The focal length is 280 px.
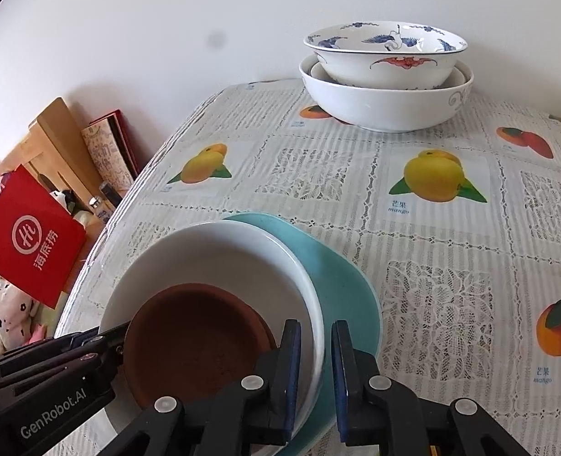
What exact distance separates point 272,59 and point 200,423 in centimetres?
48.2

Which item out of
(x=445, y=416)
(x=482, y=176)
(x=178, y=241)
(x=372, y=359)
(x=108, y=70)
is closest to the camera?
(x=445, y=416)

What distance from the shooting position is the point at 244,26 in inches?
14.69

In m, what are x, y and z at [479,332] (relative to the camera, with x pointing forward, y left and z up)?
(0.136, -0.125, -0.065)

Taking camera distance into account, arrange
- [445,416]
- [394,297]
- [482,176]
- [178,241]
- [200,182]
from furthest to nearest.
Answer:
[200,182] > [482,176] > [394,297] > [178,241] > [445,416]

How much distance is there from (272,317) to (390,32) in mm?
382

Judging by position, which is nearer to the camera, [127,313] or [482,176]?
[127,313]

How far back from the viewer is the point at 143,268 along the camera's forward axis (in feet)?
0.47

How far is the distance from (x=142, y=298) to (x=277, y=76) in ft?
1.38

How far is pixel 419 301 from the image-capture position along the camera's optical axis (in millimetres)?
162

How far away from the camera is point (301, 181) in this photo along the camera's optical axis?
0.841 feet

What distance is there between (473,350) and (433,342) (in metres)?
0.03

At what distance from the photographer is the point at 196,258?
0.490 ft

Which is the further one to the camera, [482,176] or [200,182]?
[200,182]

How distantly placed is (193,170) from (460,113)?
1.109 ft

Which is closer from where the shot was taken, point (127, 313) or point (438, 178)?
point (127, 313)

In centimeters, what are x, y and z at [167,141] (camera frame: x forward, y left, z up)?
(39.2, 17.4, 13.4)

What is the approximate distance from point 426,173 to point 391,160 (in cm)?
3.6

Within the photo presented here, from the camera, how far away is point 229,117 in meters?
0.38

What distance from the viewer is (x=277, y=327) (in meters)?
0.12

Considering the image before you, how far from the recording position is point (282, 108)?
0.36 meters

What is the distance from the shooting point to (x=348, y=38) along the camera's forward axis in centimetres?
30.7

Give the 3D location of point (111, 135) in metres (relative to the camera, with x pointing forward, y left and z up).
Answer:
(0.573, 0.418, 0.234)
